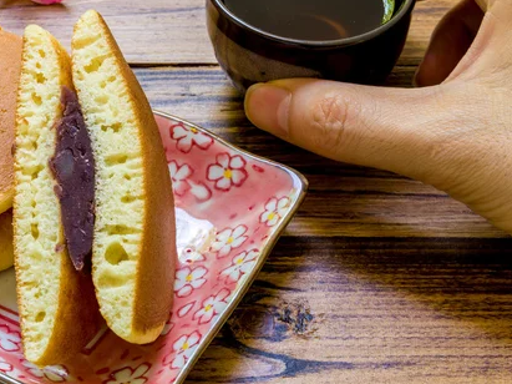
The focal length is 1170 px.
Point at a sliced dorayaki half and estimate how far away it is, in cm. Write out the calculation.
Pixel: (89, 198)
Edge pixels: (79, 21), (89, 340)
Apparent size = sqrt((89 - 79)**2 + (340 - 21)**2) = 319 px
Actual size ~ 9.7 cm
Distance = focal length * actual size / apparent size = 1170 * 9.7 / 319 = 35.6 cm
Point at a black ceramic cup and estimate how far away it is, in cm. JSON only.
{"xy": [300, 54], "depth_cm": 38.2}
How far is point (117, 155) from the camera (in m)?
0.360
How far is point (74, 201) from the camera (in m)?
0.356
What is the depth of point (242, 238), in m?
0.393
